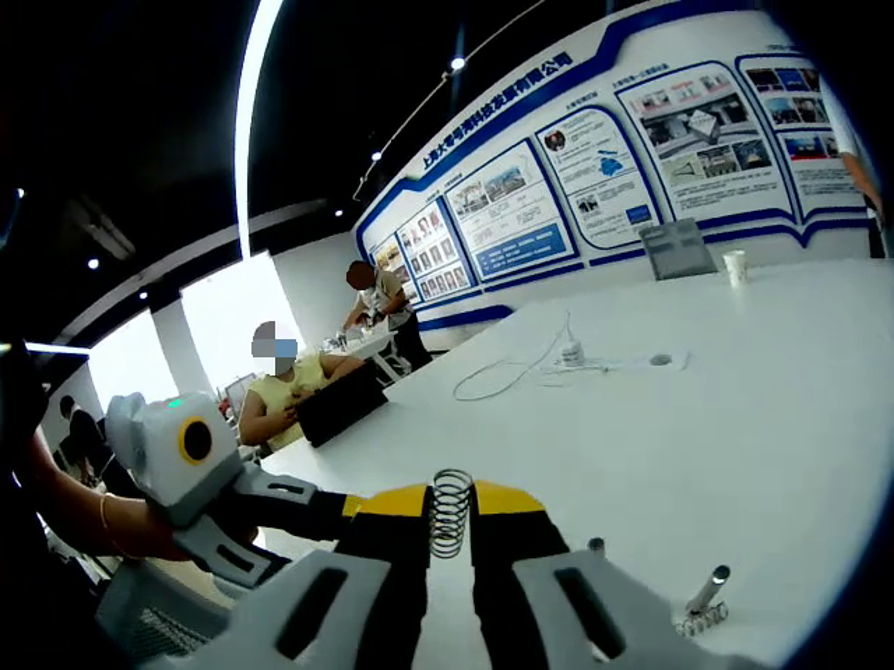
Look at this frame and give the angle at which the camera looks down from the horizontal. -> 10°
